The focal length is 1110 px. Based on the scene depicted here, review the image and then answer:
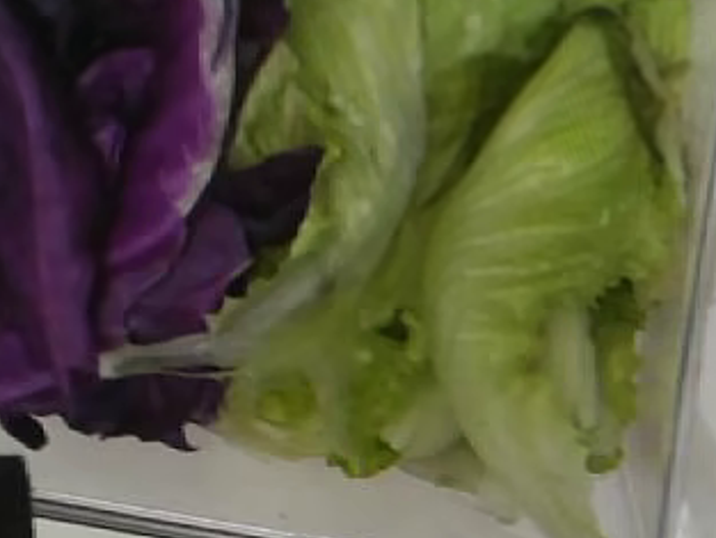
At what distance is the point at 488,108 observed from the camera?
18.8 cm

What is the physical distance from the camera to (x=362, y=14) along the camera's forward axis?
0.644 feet

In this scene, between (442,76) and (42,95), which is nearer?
(442,76)

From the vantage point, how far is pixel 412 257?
0.662 feet

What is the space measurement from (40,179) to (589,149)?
104 mm

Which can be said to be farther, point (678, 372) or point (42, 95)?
point (42, 95)

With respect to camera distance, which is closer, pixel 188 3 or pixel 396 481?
pixel 188 3

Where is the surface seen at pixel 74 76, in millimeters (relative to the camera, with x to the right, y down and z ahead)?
(-56, -38, 224)

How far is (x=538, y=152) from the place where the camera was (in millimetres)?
186

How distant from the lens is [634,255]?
19.4 centimetres

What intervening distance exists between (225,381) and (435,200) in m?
0.062

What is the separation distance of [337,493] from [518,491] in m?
0.063

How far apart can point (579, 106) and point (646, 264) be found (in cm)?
3.1

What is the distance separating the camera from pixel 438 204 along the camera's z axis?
19.6 cm

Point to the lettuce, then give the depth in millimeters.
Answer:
(483, 179), 189 millimeters

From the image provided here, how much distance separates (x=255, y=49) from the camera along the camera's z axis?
0.220 metres

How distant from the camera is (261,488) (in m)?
0.260

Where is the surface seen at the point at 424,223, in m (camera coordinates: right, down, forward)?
(0.012, -0.008, 0.198)
